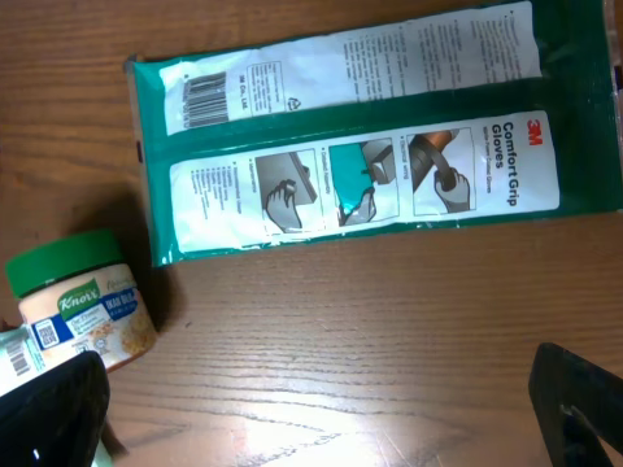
- For my lab report, what is the width of the barcode located at (204, 95)? (Unit: centimeters) Digits only.
= 2.9
- Camera-to-green glove packet located at (379, 130) range? (Unit: centimeters) Digits only.
= 25.9
- Distance of the barcode located at (204, 95) from the lens? (Unit: centimeters) Digits only.
= 27.7
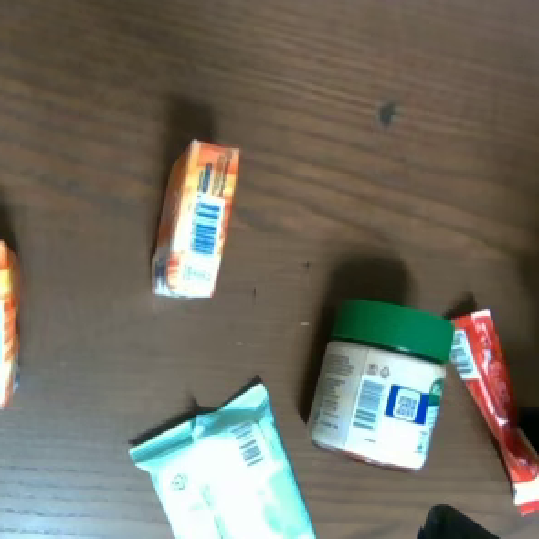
- For my lab report, what is the width of the green-lidded jar located at (382, 380)? (Unit: centimeters) Digits only.
= 6.4
- Camera-to-green-lidded jar located at (382, 380) range? (Unit: centimeters) Digits only.
= 30.7
